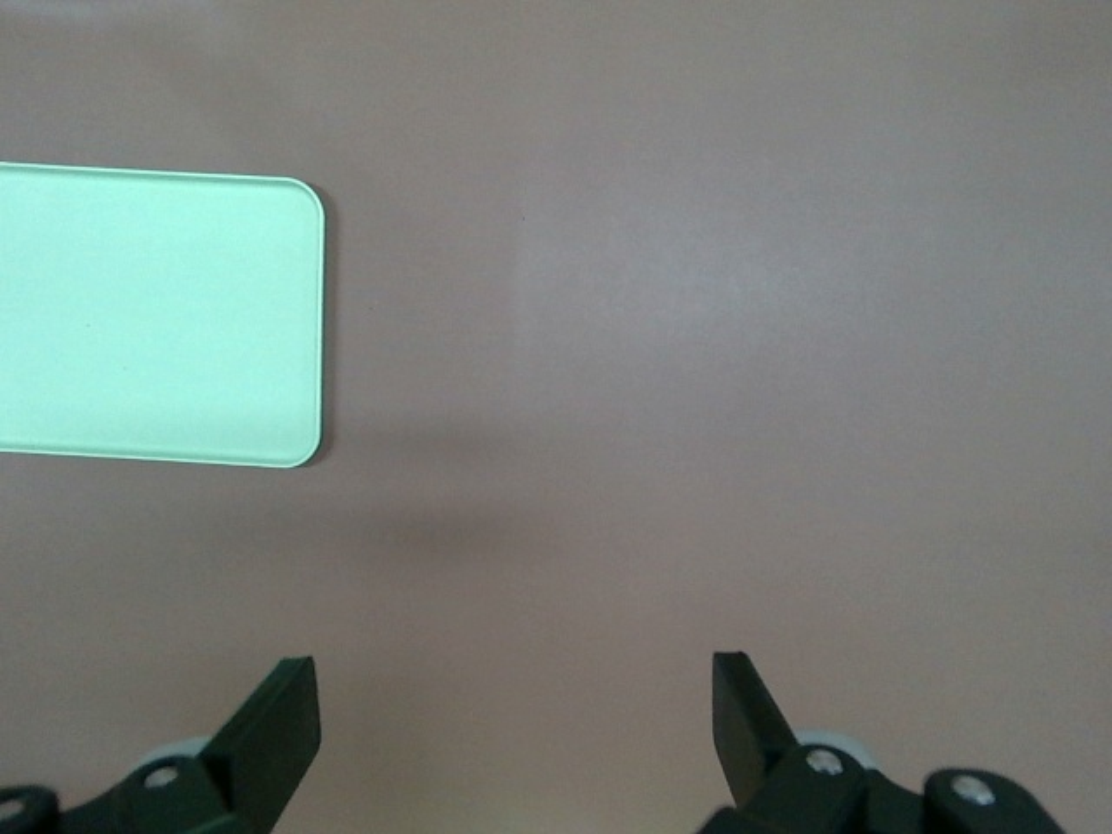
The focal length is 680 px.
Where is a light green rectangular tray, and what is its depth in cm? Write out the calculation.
Location: (164, 294)
Endpoints: (152, 460), (167, 172)
Span in the image = √((167 - 152)² + (460 - 172)²) = 288 px
Actual span ≈ 26.8 cm
Depth = focal length · actual span / span in the image = 680 · 26.8 / 288 = 63.3 cm
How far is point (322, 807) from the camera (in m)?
0.674
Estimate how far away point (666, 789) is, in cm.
66.5
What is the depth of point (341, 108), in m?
0.602
